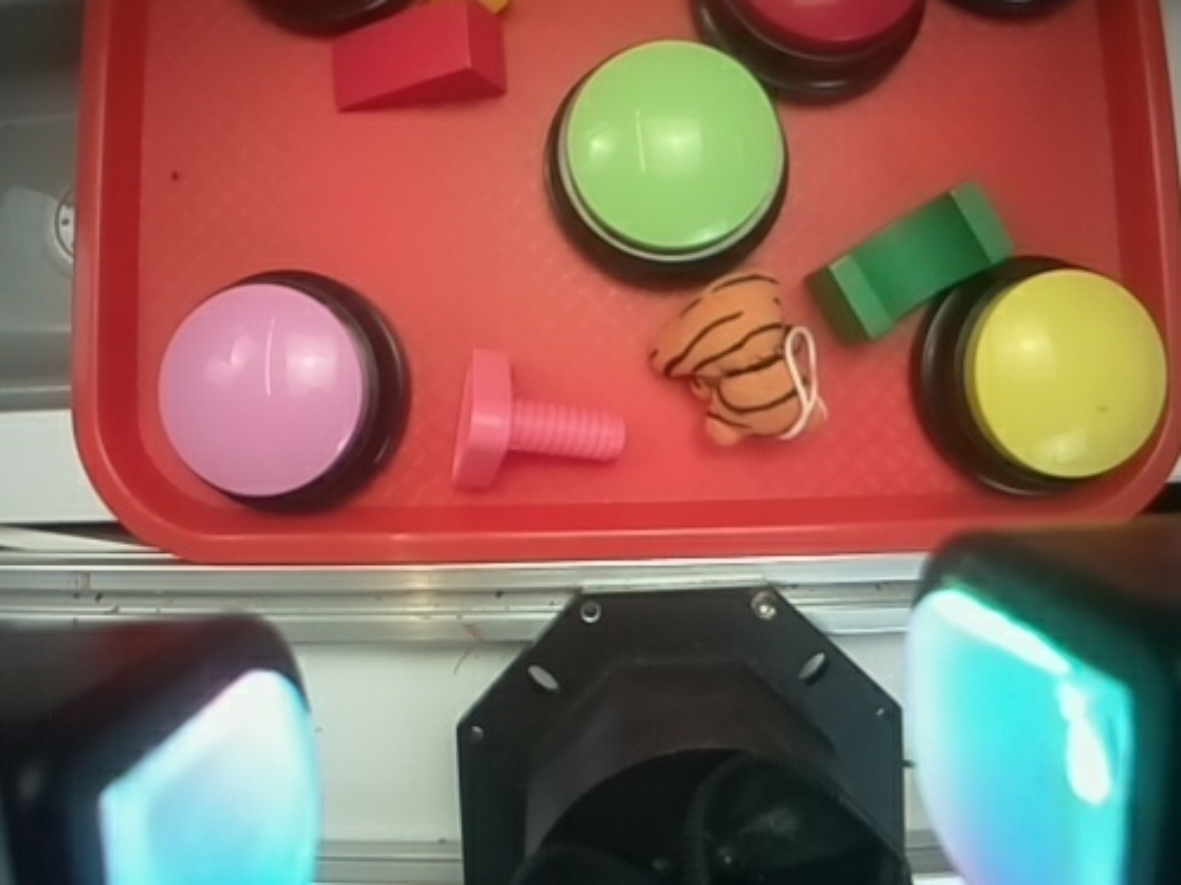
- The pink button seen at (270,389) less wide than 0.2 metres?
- yes
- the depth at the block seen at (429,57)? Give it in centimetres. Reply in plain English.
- The depth of the block seen at (429,57) is 26.8 centimetres.
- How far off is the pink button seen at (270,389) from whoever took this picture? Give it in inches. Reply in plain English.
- The range from the camera to the pink button seen at (270,389) is 9.7 inches.
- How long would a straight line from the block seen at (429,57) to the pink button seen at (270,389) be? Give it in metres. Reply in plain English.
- From the block seen at (429,57) to the pink button seen at (270,389) it is 0.125 metres.
